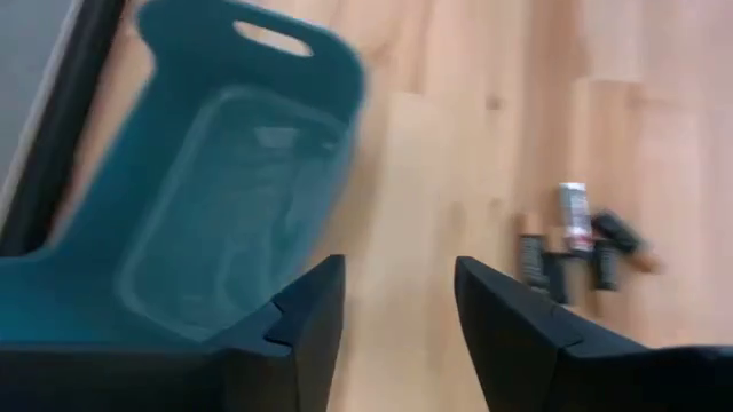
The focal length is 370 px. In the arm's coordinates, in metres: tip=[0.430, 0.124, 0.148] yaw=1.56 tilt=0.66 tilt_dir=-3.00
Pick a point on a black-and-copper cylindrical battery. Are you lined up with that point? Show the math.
Black-and-copper cylindrical battery: pixel (604, 259)
Where the gripper would land, going straight down: (412, 302)
Error right in the image: about 0.119 m
Error up in the image: about 0.023 m
Image right, in the arm's axes = (cos(yaw), sin(yaw)) = (cos(1.56), sin(1.56)) = (0.011, 1.000)
Image up, in the arm's axes = (-sin(yaw), cos(yaw)) = (-1.000, 0.011)
Move = error right * image right + error up * image up = 0.119 * (0.011, 1.000) + 0.023 * (-1.000, 0.011) = (-0.022, 0.119) m
Goal = tip + move = (0.430, 0.124) + (-0.022, 0.119) = (0.408, 0.243) m
Length of the move = sqrt((-0.022)^2 + 0.119^2) = 0.121 m
Lined up (within 0.02 m)? 0.121 >= 0.02, so no
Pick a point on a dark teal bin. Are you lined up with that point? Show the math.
Dark teal bin: pixel (179, 253)
Where the gripper would land, going straight down: (412, 302)
Error right in the image: about -0.155 m
Error up in the image: about 0.032 m
Image right, in the arm's axes = (cos(yaw), sin(yaw)) = (cos(1.56), sin(1.56)) = (0.011, 1.000)
Image up, in the arm's axes = (-sin(yaw), cos(yaw)) = (-1.000, 0.011)
Move = error right * image right + error up * image up = -0.155 * (0.011, 1.000) + 0.032 * (-1.000, 0.011) = (-0.034, -0.155) m
Goal = tip + move = (0.430, 0.124) + (-0.034, -0.155) = (0.396, -0.031) m
Length of the move = sqrt((-0.034)^2 + (-0.155)^2) = 0.159 m
Lined up (within 0.02 m)? 0.159 >= 0.02, so no
